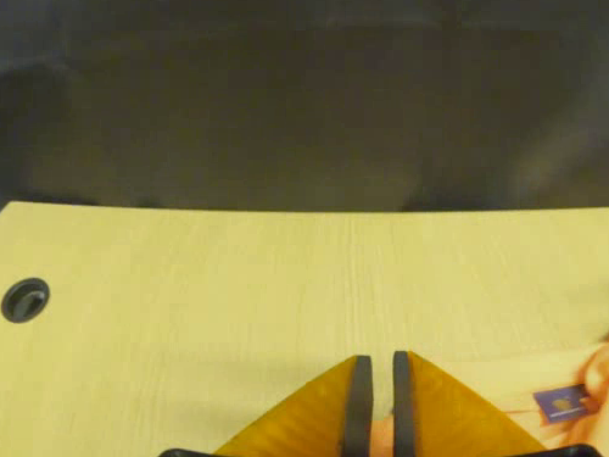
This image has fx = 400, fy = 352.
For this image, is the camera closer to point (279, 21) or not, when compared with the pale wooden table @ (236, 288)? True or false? True.
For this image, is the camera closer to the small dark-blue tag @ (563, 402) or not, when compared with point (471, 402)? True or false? False.
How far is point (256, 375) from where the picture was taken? It's about 23.2 cm away.
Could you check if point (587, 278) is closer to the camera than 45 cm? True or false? True.
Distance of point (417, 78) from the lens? 26.3 cm from the camera.
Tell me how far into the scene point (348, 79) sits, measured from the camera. 27.0 cm or so.
